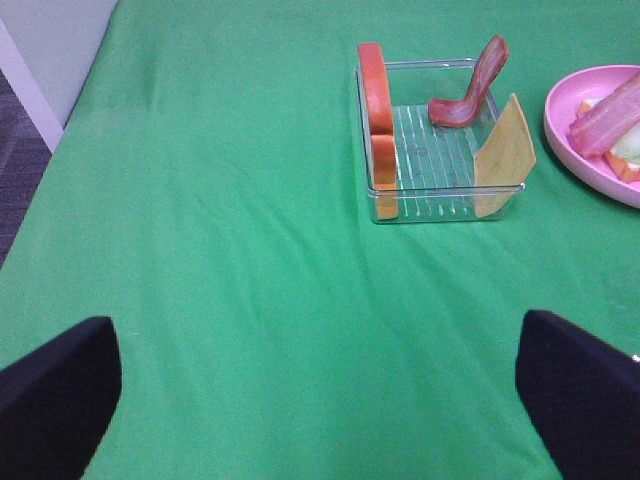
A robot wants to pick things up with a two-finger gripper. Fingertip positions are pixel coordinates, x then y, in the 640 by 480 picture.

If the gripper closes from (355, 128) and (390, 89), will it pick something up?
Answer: No

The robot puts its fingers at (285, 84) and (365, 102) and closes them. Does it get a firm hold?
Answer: No

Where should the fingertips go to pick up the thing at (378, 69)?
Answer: [[340, 119], [411, 110]]

